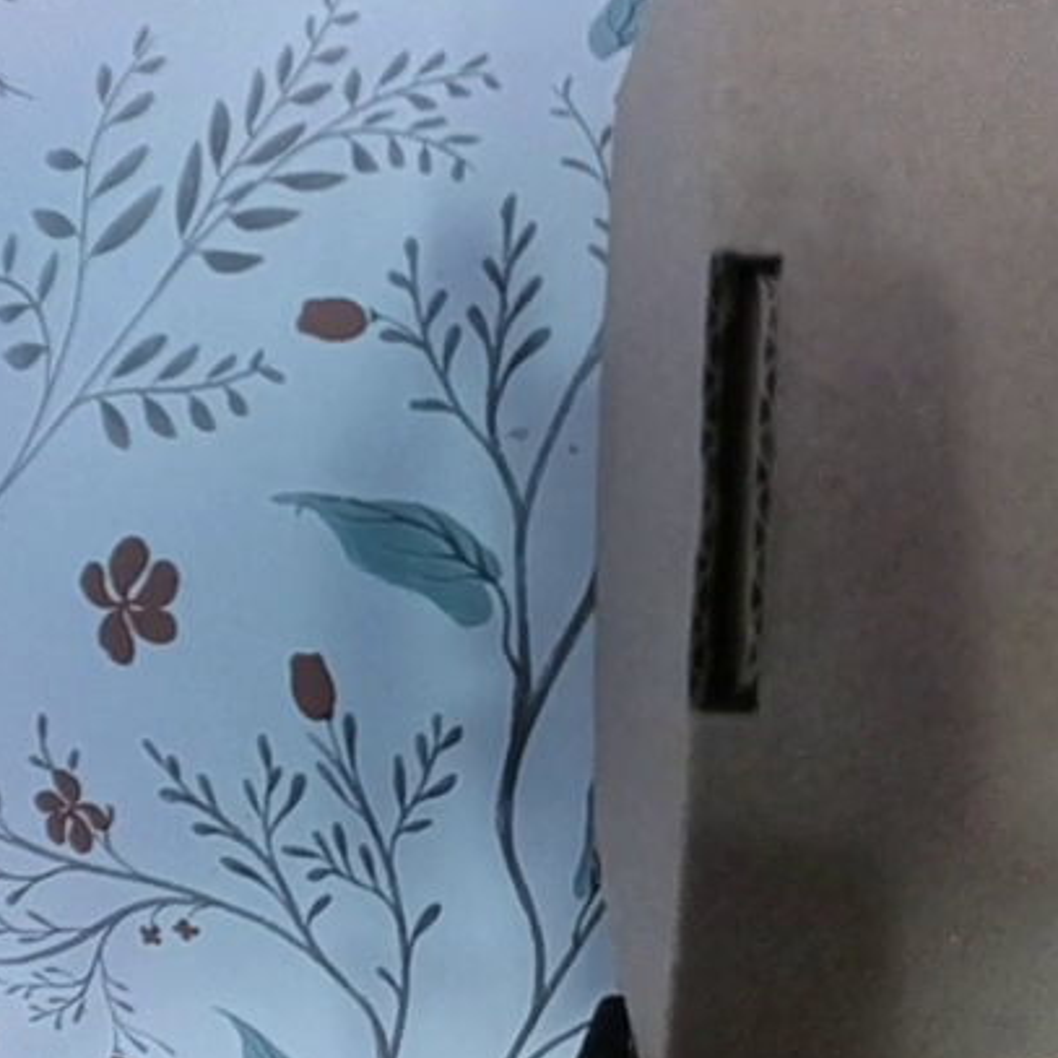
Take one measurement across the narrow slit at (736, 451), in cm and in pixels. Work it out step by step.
Physical size ≈ 3.0 cm
Endpoints: (723, 712), (746, 255)
Size in the image = √((746 − 723)² + (712 − 255)²) = 458 px
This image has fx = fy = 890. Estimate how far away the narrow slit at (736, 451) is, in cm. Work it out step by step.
Distance = focal length × physical size ÷ size in the image = 890 × 3.0 ÷ 458 = 5.8 cm
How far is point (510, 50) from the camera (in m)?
0.106
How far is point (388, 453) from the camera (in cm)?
11.2
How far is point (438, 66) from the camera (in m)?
0.105
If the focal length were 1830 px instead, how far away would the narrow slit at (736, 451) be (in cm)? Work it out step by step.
Distance = focal length × physical size ÷ size in the image = 1830 × 3.0 ÷ 458 = 12.0 cm
